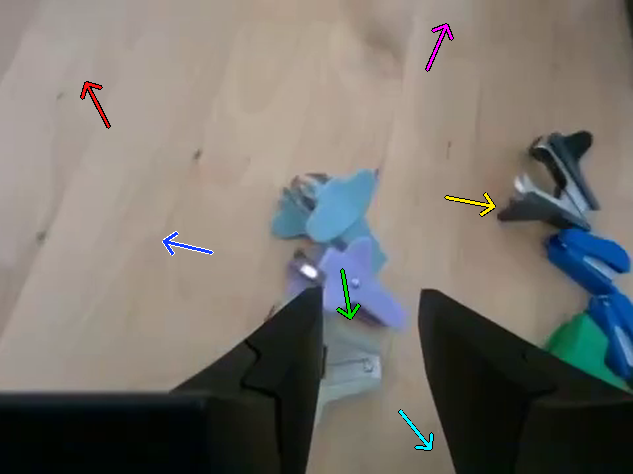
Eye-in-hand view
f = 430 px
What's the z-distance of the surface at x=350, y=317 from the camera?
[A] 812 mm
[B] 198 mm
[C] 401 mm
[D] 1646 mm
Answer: B
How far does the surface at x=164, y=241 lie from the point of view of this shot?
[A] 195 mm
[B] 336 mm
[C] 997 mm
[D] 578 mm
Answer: A
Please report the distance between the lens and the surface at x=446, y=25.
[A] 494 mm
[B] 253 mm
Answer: B
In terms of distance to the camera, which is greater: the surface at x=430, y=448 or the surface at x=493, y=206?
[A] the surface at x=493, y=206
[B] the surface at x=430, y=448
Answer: A
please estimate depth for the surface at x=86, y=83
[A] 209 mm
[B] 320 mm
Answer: A
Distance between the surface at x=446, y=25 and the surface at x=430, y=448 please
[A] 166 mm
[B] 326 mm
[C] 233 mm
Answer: C
